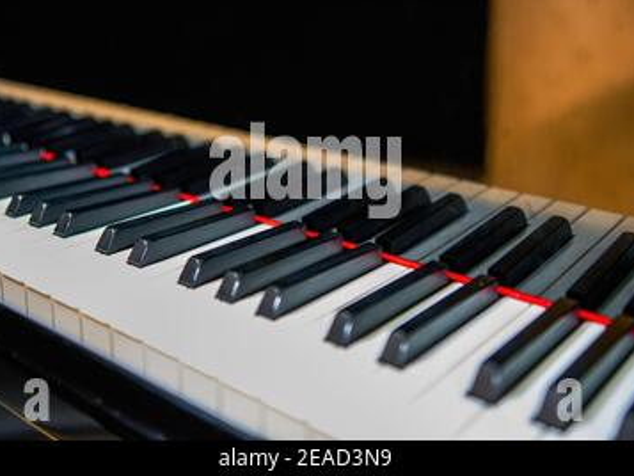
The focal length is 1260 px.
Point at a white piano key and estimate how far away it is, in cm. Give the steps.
Position in the image: (530, 393)
Endpoints: (483, 439), (597, 324)
Apparent size = sqrt((597 - 483)**2 + (439 - 324)**2) = 162 px
True size ~ 6.3 cm
Distance from the camera = focal length * true size / apparent size = 1260 * 6.3 / 162 = 49.0 cm
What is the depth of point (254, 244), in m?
0.631
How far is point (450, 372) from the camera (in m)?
0.514
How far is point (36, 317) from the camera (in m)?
0.598
